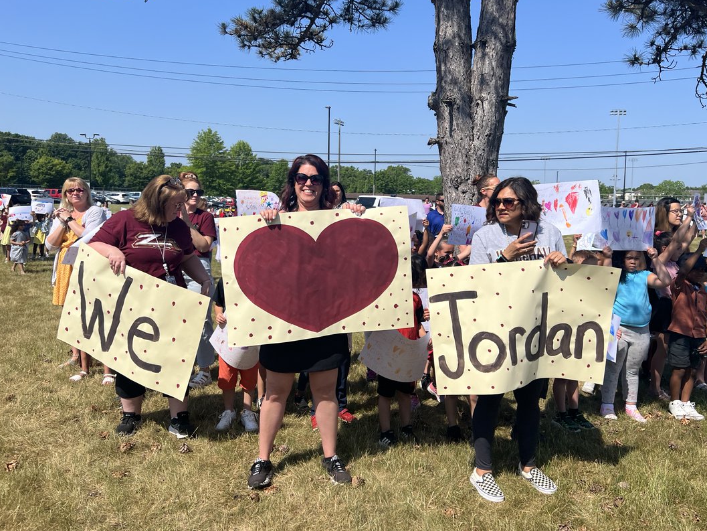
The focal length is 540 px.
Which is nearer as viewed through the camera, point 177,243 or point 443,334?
point 443,334

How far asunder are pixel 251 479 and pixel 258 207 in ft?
10.1

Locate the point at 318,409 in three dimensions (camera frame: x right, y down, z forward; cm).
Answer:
(-24, 98, 371)

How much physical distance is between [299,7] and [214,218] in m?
3.54

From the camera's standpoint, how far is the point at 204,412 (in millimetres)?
4967

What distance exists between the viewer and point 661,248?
5.09 metres

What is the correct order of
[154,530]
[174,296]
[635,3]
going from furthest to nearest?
1. [635,3]
2. [174,296]
3. [154,530]

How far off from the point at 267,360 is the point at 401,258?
111 centimetres

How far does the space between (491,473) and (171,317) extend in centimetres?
246

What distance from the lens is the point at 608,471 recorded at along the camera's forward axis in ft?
12.8

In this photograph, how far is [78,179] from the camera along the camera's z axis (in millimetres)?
5251

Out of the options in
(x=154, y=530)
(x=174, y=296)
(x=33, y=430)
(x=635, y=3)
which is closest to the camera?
(x=154, y=530)

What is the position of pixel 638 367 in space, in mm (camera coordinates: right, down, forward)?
(2602, 927, 4923)

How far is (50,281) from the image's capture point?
12.6 meters

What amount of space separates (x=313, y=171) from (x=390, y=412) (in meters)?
2.25

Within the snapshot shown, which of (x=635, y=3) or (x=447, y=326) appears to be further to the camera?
(x=635, y=3)

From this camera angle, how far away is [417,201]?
18.4 feet

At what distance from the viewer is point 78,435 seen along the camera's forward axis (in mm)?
4481

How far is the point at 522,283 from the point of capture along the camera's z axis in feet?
11.1

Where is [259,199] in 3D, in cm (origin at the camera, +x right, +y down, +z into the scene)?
(-105, -73, 605)

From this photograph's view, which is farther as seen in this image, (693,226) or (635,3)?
(635,3)

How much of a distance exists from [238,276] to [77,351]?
3832 millimetres

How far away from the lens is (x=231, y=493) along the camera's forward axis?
362 centimetres
